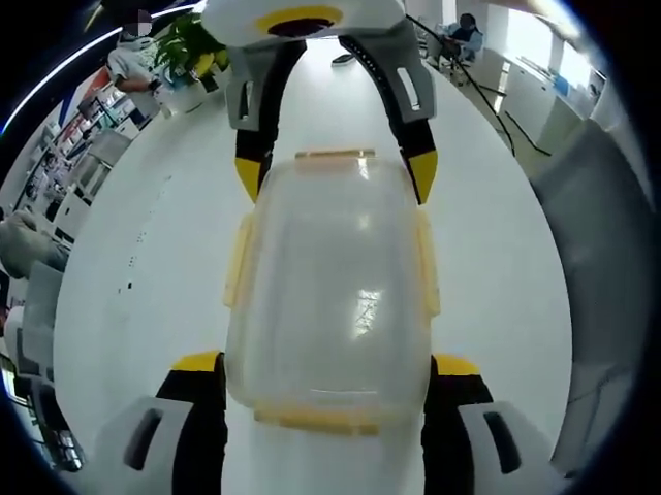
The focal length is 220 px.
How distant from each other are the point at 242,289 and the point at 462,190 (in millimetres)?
249

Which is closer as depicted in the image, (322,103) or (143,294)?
(143,294)

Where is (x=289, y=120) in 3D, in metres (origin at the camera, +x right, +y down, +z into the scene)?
(-0.066, -0.235, 0.323)

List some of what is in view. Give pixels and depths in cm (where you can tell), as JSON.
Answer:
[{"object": "clear plastic food container", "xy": [328, 289]}, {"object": "person", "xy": [129, 62]}, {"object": "potted plant", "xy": [191, 52]}, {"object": "white table", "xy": [145, 278], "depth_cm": 22.5}]

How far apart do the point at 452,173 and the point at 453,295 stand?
0.156 metres

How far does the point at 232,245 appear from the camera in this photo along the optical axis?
0.729 feet

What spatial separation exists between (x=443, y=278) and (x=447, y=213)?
0.074 meters

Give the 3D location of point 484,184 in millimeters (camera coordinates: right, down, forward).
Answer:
(201, -91, 216)

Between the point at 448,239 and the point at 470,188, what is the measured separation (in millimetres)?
88

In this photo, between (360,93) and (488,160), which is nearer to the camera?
(488,160)

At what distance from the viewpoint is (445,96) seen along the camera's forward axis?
0.326 metres

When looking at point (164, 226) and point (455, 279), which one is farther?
point (164, 226)

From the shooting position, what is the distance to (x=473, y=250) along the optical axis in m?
0.183

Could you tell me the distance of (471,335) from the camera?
0.151m

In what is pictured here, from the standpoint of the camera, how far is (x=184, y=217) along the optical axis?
258 millimetres

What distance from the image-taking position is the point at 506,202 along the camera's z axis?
7.88 inches

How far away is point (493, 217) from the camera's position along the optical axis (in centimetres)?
19.5

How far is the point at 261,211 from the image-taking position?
13.0 cm
